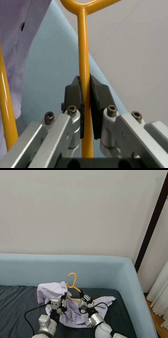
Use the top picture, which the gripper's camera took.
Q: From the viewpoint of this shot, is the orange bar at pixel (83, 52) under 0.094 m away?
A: No.
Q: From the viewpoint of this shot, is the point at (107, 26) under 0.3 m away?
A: No.
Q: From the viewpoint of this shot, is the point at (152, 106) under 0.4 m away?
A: No.
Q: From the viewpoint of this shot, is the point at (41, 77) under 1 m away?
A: Yes.
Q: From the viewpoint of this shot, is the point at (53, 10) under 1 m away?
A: Yes.
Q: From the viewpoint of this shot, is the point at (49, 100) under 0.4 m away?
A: No.
